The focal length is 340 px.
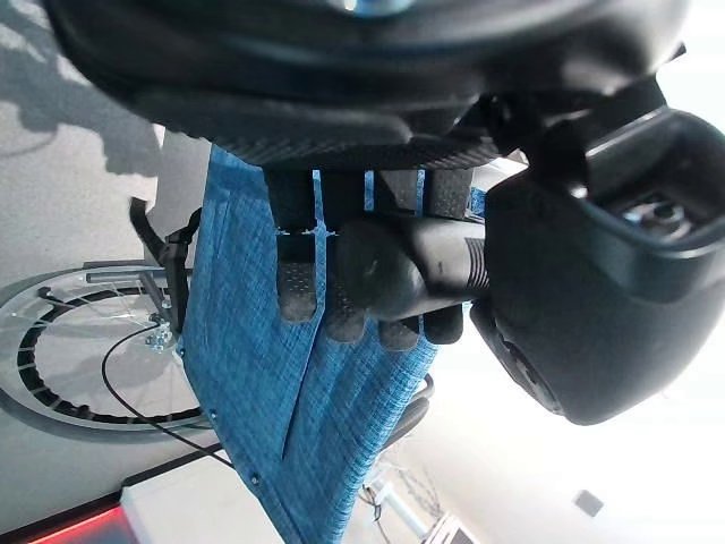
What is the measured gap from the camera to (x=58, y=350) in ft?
2.483

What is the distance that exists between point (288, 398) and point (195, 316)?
30.4 centimetres

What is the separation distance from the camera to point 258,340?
0.413m

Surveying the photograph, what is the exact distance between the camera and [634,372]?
0.205ft

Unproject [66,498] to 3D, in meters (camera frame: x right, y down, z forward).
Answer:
(-0.900, 0.619, 0.962)

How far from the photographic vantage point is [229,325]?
1.545 feet

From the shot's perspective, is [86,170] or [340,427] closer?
[340,427]

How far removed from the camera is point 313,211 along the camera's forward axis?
0.136m

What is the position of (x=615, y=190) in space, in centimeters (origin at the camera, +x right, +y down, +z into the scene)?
(4.1, -1.6, 6.0)

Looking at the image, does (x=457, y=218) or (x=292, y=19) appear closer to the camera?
(x=292, y=19)

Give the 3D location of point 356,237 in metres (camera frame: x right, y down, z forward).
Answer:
(-0.007, -0.014, 0.106)

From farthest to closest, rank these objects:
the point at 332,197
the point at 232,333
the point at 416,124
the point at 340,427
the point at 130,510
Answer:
the point at 130,510 > the point at 232,333 > the point at 340,427 > the point at 332,197 > the point at 416,124

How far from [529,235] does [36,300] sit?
950mm

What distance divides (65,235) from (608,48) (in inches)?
34.82

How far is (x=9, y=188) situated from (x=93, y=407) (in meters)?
0.590

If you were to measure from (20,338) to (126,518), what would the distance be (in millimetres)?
824

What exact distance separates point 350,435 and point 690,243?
28.3 centimetres

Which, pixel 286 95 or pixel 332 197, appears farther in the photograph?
pixel 332 197

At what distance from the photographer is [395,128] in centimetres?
5.9

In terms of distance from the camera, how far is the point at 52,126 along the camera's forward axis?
57.3 cm

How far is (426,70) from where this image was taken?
0.154 feet

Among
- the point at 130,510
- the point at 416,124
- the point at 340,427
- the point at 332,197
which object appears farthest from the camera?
the point at 130,510

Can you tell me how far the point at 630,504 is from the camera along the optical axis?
1.364 m
